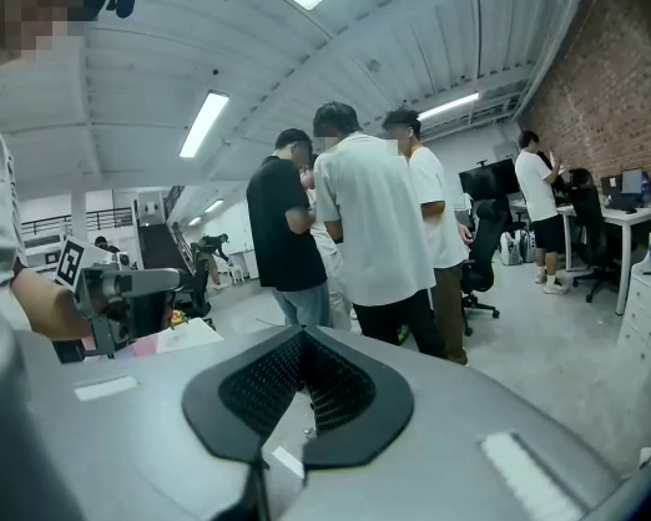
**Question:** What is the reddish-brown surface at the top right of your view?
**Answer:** A brick wall.

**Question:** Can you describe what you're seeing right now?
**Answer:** My gripper is in the foreground of a large white workspace, where a group of people stand close together and others are spread around the room near desks and chairs.

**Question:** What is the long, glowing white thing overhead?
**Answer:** It is a ceiling light, one of several in the room.

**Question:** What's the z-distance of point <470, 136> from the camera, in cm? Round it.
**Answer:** 312 cm

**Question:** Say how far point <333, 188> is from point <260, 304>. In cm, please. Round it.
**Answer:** 316 cm

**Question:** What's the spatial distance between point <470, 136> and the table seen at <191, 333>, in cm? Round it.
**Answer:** 545 cm

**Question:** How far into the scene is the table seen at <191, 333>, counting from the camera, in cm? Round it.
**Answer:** 79 cm

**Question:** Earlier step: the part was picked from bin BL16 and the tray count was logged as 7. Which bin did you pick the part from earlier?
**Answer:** The part was picked from bin BL16.

